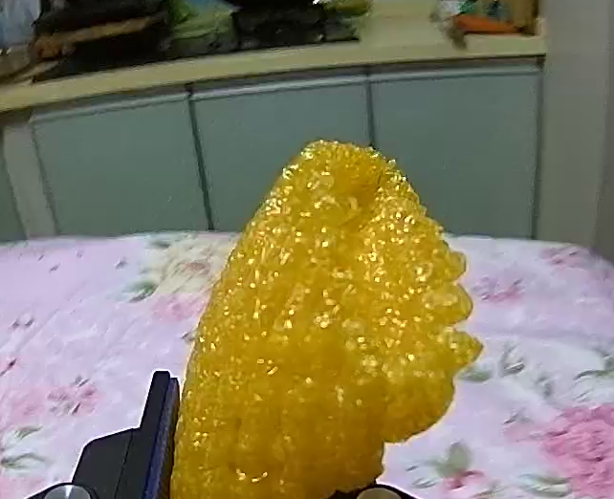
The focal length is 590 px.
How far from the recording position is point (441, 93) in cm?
116.8

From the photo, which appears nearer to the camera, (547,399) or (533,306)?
(547,399)

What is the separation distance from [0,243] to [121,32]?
0.550 m

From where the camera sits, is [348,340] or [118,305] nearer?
[348,340]

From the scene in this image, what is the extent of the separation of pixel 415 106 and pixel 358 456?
3.872ft

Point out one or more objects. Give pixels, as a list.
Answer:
- yellow foam net (316, 377)

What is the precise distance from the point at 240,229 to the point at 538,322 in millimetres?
926

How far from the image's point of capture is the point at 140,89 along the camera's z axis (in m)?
1.150

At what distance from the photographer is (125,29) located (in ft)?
3.874

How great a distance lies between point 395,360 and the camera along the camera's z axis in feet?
0.210

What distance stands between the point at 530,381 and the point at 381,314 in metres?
0.352

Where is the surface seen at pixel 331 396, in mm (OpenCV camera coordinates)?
(3, 16, 64)

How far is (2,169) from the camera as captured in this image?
3.854 ft

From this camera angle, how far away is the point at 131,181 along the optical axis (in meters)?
1.232

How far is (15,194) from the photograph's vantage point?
1.228 m

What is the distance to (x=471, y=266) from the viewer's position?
1.701 feet

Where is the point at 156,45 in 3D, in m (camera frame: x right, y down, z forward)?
(-0.357, -0.500, 1.342)

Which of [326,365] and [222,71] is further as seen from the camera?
[222,71]
